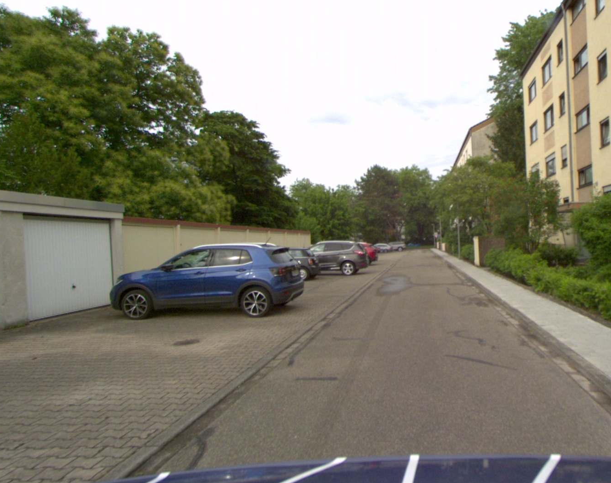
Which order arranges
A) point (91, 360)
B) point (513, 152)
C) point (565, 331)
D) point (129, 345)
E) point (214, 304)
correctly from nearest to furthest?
1. point (565, 331)
2. point (91, 360)
3. point (129, 345)
4. point (214, 304)
5. point (513, 152)

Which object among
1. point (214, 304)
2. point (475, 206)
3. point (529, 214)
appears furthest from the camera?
point (475, 206)

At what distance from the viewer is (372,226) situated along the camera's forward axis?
7503 centimetres

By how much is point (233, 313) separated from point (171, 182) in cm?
1273

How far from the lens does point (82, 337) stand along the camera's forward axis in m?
9.35

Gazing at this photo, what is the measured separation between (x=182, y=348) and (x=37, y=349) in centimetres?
238

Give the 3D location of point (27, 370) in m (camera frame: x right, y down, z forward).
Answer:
(-3.74, 1.83, 7.18)

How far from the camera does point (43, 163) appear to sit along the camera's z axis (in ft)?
59.7

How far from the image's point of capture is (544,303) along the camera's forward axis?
8.37 meters

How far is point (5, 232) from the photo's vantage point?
9933 mm

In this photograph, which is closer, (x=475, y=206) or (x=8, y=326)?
(x=8, y=326)

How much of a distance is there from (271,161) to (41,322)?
78.0ft

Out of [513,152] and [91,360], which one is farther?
[513,152]

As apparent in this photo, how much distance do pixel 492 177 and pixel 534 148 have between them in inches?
264

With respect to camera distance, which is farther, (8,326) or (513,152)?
(513,152)

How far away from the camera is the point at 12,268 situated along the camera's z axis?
9.99 metres

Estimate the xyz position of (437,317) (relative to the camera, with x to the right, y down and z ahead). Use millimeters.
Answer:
(2865, 1638, 8504)

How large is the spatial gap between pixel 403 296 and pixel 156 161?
48.8 ft

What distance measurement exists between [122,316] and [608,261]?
1056cm

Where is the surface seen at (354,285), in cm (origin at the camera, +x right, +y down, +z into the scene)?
(207, 171, 1617)

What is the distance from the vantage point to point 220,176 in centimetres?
3165

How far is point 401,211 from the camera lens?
245 feet

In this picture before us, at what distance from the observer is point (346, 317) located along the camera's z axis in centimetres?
942
